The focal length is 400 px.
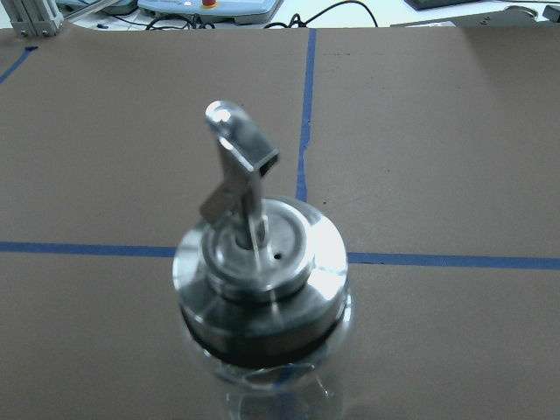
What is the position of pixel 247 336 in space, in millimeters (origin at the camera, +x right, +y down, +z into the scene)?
(-9, 34, 108)

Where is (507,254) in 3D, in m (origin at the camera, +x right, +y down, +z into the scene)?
(0.174, 0.035, 0.312)

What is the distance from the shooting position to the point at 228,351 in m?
0.112

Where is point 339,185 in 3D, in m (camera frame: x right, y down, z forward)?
(0.054, -0.021, 0.369)

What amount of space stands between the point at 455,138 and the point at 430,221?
0.392 ft

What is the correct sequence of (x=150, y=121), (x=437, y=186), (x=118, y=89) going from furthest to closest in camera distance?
(x=118, y=89) > (x=150, y=121) > (x=437, y=186)

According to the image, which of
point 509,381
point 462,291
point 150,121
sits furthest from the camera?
point 150,121

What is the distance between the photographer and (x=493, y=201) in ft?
1.143

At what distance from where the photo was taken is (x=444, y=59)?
512 mm

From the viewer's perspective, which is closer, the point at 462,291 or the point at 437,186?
the point at 462,291

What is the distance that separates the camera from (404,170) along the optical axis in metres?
0.380

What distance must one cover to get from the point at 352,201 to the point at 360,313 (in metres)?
0.107

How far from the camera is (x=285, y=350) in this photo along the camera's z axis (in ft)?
0.366

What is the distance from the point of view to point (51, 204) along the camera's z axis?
36.8 centimetres

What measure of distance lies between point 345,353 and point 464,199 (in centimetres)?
17.8

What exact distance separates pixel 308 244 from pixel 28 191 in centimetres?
36.2

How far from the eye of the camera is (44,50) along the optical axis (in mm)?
573

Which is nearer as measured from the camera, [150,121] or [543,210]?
[543,210]

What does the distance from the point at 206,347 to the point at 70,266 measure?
9.93 inches

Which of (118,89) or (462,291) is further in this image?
(118,89)

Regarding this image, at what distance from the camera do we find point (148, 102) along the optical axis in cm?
47.4

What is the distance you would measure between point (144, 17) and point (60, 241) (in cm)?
71.5

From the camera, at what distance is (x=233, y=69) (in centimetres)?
51.8
